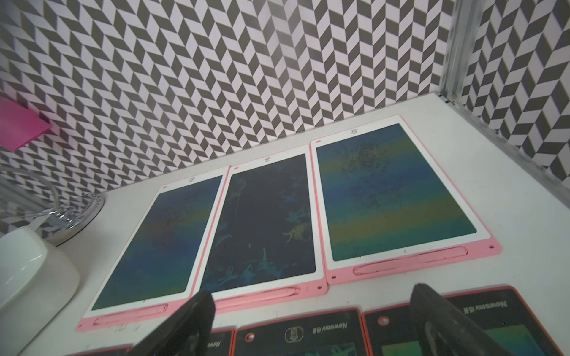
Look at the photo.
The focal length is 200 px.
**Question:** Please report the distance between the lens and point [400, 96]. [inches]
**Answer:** Close to 17.0 in.

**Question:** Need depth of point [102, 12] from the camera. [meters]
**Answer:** Approximately 0.320 m.

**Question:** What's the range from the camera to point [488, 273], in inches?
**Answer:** Looks like 7.7 in.

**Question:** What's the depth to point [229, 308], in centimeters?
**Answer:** Roughly 24.4 cm.

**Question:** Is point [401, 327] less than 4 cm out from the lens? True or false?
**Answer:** False.

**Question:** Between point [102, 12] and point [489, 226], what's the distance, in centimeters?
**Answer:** My estimate is 61.2 cm.

